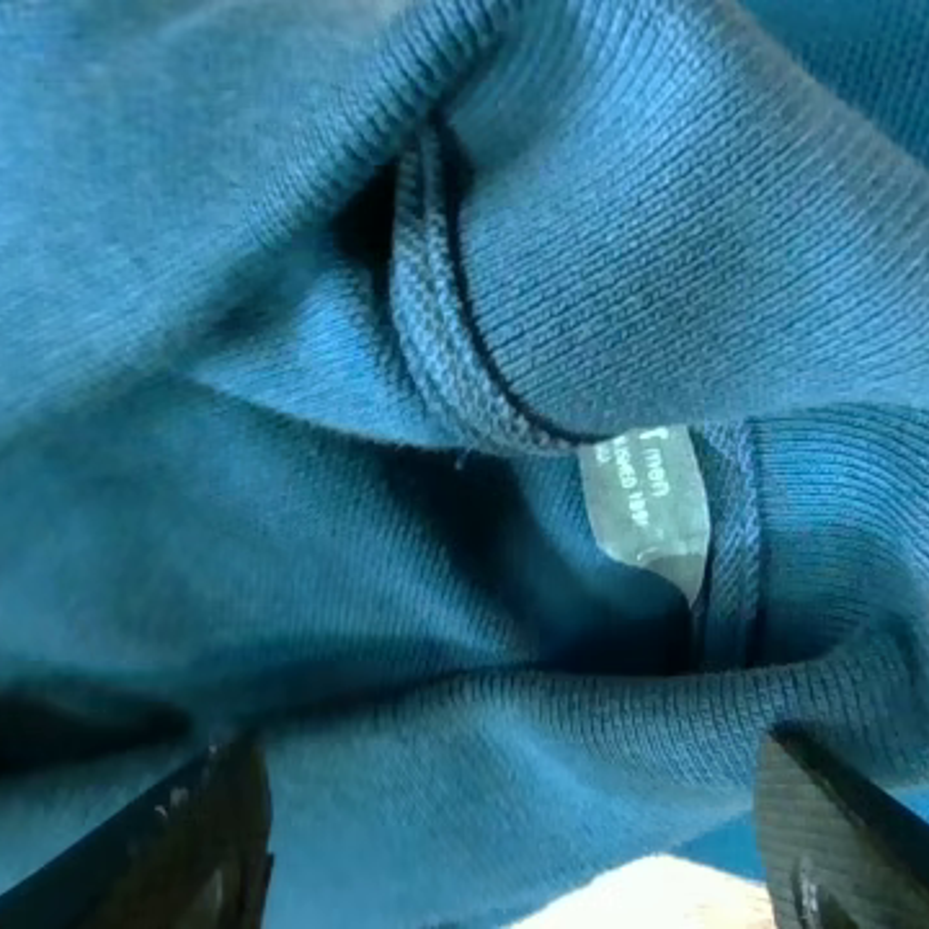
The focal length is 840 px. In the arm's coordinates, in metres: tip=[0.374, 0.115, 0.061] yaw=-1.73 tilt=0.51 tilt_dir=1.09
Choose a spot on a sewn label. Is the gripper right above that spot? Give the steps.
Sewn label: at (649, 491)
Where the gripper would land: (597, 691)
Offset right in the picture ≈ 0.001 m
Offset up in the picture ≈ 0.024 m
Picture right, in the arm's axes = (cos(yaw), sin(yaw)) = (cos(-1.73), sin(-1.73)) = (-0.159, -0.987)
Picture up, in the arm's axes = (-sin(yaw), cos(yaw)) = (0.987, -0.159)
Move = offset right × picture right + offset up × picture up = 0.001 × (-0.159, -0.987) + 0.024 × (0.987, -0.159) = (0.024, -0.005) m
New position = tip + move = (0.374, 0.115) + (0.024, -0.005) = (0.398, 0.110) m
Length of the move = √(0.024² + (-0.005)²) = 0.025 m
Lined up (within 0.02 m)? 0.025 ≥ 0.02, so no
